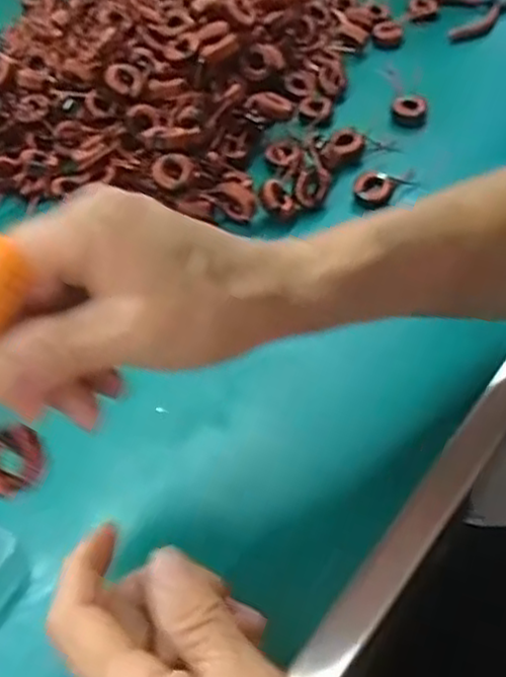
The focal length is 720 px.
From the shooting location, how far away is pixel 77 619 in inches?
9.28

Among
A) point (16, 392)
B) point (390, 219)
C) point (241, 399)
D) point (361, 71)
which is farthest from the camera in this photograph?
point (361, 71)

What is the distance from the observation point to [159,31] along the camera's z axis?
54.5 cm

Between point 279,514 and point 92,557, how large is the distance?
0.15 meters

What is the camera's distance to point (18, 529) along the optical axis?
337 mm

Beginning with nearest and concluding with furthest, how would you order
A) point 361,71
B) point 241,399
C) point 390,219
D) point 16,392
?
point 16,392 < point 390,219 < point 241,399 < point 361,71

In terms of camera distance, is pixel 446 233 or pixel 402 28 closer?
pixel 446 233

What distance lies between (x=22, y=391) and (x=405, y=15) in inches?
22.19

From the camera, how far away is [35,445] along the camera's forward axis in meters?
0.27

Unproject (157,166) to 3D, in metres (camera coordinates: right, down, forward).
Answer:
(-0.062, -0.109, 0.461)

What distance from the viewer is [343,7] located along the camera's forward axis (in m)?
0.67

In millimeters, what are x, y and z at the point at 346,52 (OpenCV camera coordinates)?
(77, -238, 620)

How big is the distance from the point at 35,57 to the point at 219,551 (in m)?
0.39

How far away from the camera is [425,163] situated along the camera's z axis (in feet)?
1.84

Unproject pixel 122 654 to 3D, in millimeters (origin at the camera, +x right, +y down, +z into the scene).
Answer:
(-43, 103, 228)

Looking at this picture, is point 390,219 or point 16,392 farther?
point 390,219

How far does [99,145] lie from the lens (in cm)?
47.6

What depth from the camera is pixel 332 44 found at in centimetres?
62.7

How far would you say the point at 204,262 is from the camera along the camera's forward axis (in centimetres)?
25.3

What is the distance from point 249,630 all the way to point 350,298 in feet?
0.46

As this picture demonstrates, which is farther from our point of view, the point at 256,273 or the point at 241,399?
the point at 241,399

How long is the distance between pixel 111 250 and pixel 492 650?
1.226ft

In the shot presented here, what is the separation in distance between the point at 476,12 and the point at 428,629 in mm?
545
